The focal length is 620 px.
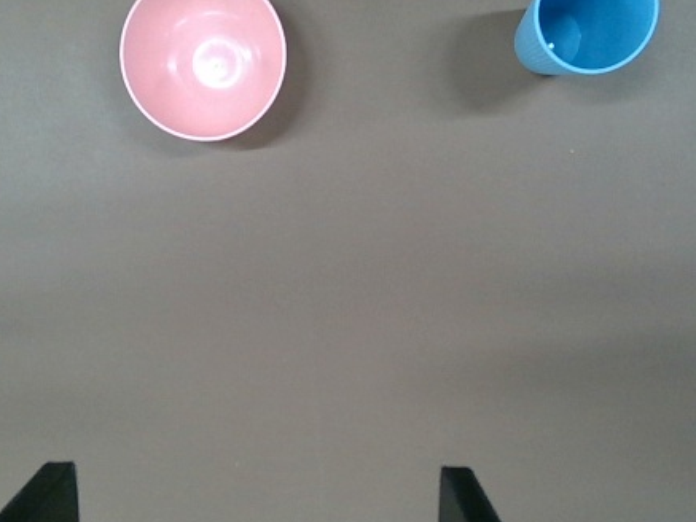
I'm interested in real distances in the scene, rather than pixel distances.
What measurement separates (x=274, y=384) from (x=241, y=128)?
0.791ft

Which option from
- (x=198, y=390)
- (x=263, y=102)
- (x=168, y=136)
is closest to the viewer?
(x=263, y=102)

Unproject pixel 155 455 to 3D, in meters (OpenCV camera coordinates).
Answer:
(-0.189, 0.191, 0.592)

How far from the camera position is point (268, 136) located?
544mm

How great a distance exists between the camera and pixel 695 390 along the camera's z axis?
1.889 ft

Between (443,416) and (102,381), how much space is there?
327mm

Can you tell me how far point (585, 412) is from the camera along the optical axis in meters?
0.580

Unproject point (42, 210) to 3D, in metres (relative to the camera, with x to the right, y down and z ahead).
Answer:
(-0.286, -0.047, 0.556)

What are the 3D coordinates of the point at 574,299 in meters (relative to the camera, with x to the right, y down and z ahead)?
(0.201, 0.035, 0.564)

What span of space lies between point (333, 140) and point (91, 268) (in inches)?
10.04

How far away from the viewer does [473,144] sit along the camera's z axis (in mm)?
543

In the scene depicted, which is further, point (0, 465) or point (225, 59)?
point (0, 465)

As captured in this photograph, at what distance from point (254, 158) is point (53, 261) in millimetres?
216

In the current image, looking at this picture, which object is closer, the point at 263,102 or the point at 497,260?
the point at 263,102

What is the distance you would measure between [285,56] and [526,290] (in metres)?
0.292

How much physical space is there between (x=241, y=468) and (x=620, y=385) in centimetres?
36.2

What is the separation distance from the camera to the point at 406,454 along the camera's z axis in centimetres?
58.9

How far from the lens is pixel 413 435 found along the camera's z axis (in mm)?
586

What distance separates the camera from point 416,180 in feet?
1.800

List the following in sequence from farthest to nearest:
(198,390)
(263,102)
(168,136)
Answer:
1. (198,390)
2. (168,136)
3. (263,102)

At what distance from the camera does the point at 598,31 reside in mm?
499

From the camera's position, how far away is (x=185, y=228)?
21.93 inches

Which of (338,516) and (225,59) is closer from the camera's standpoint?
(225,59)
